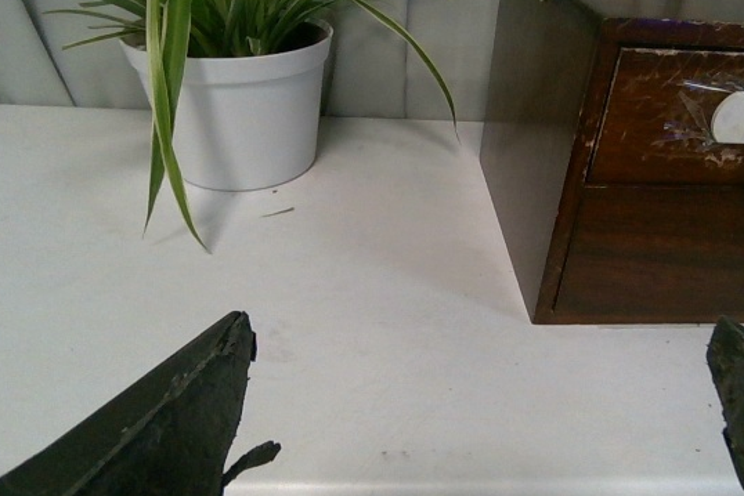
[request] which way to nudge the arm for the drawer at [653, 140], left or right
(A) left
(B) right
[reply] B
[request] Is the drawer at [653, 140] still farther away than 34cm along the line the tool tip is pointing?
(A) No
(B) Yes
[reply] A
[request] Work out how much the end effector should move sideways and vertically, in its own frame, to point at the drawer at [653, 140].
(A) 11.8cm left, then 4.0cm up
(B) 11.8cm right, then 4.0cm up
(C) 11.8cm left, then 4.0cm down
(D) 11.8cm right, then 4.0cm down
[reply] D
